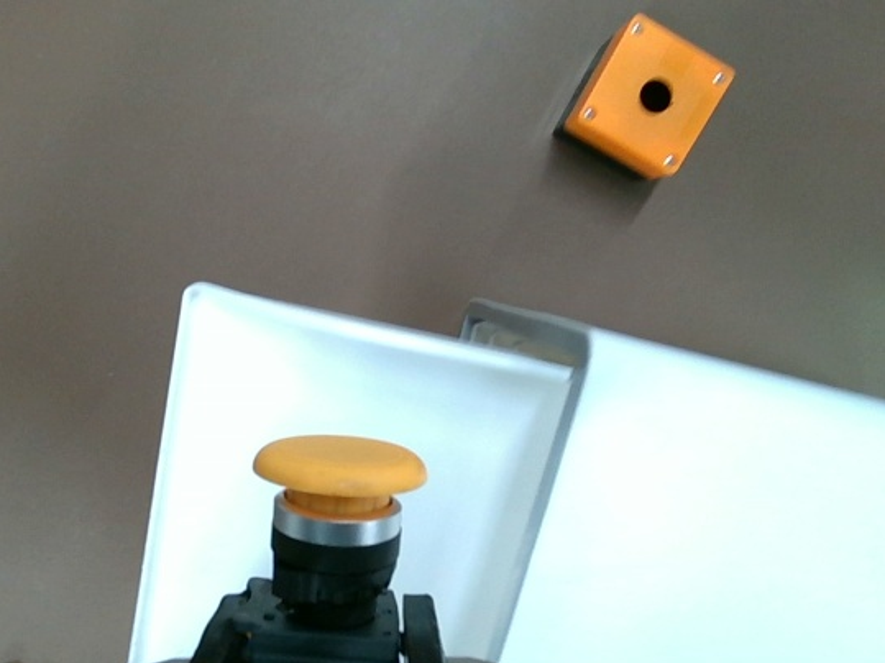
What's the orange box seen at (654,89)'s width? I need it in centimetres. Maybe 8.3 centimetres.
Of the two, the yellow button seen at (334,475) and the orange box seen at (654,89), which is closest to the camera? The yellow button is in front.
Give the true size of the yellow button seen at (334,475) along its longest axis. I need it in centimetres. I make the yellow button seen at (334,475) about 3.8 centimetres.
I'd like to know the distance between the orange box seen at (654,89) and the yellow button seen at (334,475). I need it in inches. Close to 15.8 inches.
